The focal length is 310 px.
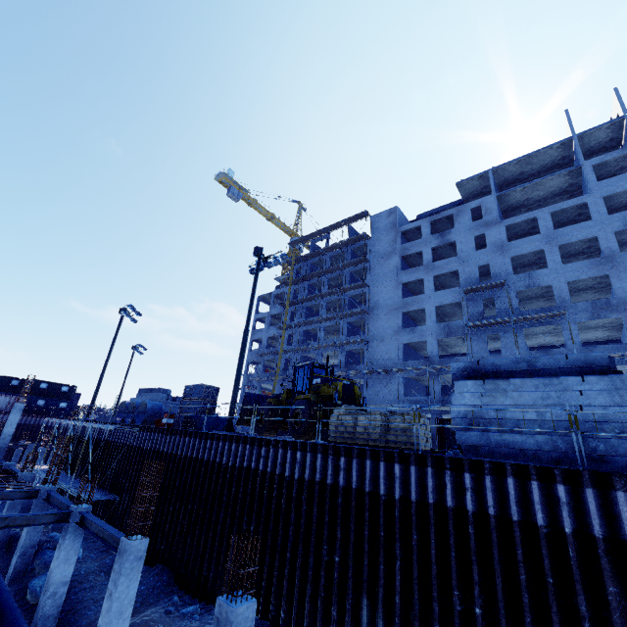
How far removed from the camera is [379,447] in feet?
36.7

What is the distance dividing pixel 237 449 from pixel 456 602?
970 centimetres

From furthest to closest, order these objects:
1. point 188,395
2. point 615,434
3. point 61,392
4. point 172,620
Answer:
point 61,392 → point 188,395 → point 172,620 → point 615,434

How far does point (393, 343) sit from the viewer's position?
124 ft

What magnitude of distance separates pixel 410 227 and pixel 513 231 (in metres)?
11.9

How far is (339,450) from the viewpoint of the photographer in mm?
11156

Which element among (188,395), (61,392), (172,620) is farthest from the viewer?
(61,392)

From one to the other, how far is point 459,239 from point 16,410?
4650 cm

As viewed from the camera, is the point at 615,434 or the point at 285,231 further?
the point at 285,231

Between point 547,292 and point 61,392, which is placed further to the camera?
point 61,392

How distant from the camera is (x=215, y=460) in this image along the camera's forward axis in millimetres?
15016

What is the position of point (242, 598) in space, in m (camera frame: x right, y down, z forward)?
(-1.49, 5.96, 6.56)

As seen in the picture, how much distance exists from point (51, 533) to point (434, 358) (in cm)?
3339

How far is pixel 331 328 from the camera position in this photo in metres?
47.9

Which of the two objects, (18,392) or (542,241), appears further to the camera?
(18,392)

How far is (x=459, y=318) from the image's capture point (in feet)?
132

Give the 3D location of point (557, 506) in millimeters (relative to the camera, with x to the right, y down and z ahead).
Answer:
(5577, 4414, 7152)

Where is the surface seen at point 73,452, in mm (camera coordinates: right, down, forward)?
(-20092, 11628, 26297)

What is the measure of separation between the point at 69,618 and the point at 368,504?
12575mm

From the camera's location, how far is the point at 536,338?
109 ft

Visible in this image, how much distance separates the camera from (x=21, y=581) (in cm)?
1428

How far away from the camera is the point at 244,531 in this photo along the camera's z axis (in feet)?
40.5

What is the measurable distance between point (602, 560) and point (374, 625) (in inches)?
234
